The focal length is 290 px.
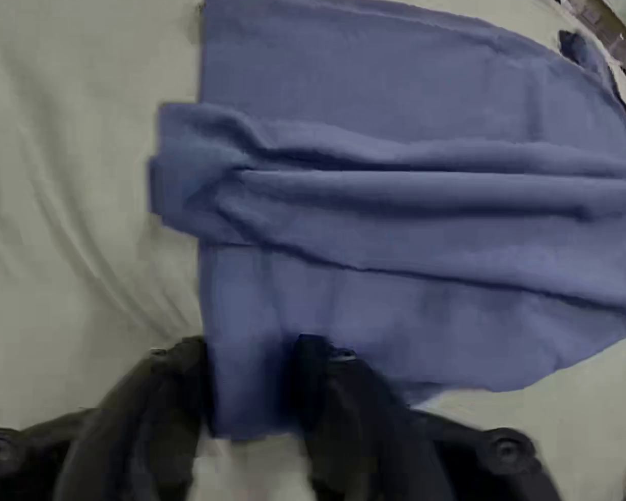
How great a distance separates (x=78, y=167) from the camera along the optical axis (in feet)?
0.36

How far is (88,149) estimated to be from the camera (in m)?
0.11

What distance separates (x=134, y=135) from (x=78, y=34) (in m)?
0.14

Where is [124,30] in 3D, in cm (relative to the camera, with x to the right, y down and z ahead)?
(-13.3, -16.4, 14.0)

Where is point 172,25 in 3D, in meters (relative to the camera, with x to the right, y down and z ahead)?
(-0.093, -0.161, 0.147)

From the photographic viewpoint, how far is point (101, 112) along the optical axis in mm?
119

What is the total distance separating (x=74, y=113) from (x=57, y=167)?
39mm

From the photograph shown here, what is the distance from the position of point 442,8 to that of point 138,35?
296 millimetres

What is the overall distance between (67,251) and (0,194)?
0.214 ft

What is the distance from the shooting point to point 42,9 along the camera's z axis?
13.5 centimetres

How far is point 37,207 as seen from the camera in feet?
0.33

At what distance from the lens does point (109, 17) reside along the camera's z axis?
14.2 centimetres

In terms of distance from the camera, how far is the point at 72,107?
0.12 m

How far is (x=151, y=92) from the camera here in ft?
0.42

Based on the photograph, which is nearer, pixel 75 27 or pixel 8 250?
pixel 8 250

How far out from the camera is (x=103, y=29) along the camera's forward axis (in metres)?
0.14

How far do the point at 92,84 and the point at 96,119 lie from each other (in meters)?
0.04

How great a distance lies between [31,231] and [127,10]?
0.658 ft

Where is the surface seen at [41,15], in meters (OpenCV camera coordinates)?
(-0.268, -0.243, 0.132)

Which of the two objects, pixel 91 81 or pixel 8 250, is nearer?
pixel 8 250
